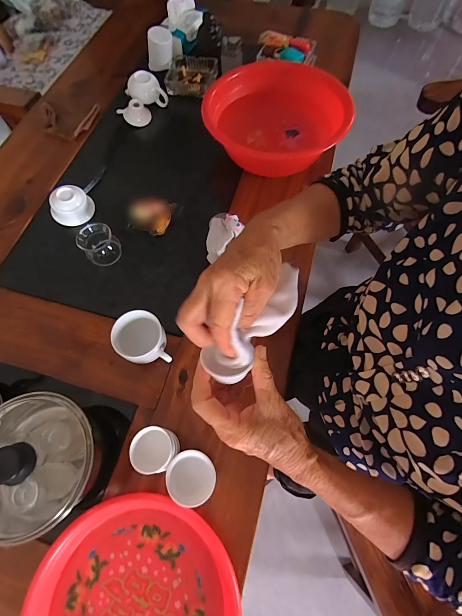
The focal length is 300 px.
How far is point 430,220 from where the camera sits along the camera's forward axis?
263 millimetres

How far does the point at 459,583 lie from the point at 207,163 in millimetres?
771

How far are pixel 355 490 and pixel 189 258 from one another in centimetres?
44.8

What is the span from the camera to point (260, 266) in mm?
257

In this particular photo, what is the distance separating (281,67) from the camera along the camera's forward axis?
0.672 meters

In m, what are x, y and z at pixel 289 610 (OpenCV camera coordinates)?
(0.179, 0.918, 0.907)

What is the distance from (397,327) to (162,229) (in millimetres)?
476

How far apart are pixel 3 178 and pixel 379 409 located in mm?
821

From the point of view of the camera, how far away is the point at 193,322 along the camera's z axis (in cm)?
26.6

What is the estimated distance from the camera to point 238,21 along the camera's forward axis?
90.4 cm

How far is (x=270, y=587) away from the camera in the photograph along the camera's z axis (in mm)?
927

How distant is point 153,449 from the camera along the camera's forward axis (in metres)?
0.388

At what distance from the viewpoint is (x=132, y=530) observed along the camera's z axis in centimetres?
40.7

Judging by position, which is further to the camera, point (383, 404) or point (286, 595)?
point (286, 595)

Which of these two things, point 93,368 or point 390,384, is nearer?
point 390,384

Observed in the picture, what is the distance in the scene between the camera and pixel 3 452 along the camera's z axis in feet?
1.113

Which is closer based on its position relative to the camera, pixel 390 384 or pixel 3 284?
pixel 390 384

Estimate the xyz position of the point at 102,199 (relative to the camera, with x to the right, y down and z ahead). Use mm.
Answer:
(-275, -232, 639)

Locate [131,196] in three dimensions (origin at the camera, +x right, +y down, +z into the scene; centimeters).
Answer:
(-21.3, -24.1, 64.3)

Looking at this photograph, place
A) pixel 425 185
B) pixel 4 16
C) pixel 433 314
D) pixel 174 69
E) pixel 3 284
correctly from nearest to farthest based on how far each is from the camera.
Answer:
pixel 433 314
pixel 425 185
pixel 3 284
pixel 174 69
pixel 4 16

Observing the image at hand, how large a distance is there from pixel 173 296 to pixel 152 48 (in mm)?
671

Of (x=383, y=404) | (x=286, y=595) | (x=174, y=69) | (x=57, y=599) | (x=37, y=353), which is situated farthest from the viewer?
(x=286, y=595)

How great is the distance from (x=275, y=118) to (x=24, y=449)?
761 millimetres
